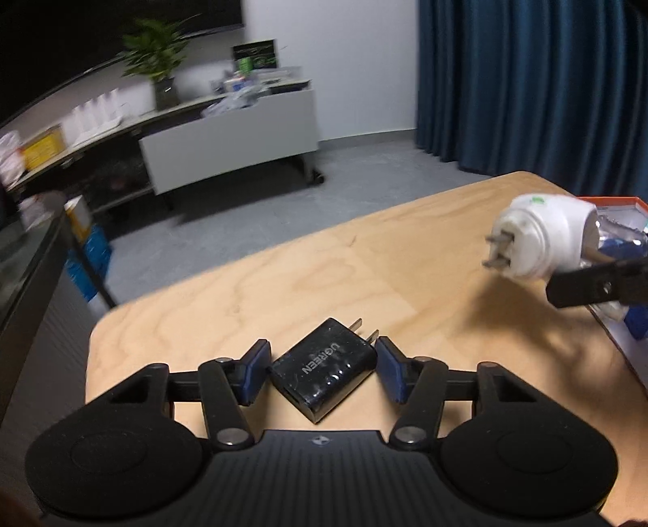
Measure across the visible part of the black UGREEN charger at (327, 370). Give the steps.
Actual span ≈ 3.5 cm
Opposite edges: (301, 340), (349, 394)
Span in pixels = sqrt((349 - 301)^2 + (394 - 340)^2) = 72 px
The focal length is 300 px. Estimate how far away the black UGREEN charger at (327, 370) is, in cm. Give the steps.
Depth = focal length * actual span / span in pixels = 300 * 3.5 / 72 = 14.6 cm
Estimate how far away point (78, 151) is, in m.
0.758
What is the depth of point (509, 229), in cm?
12.2
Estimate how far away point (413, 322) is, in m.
0.186
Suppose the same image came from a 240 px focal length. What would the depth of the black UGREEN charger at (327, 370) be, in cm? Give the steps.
Depth = focal length * actual span / span in pixels = 240 * 3.5 / 72 = 11.7 cm
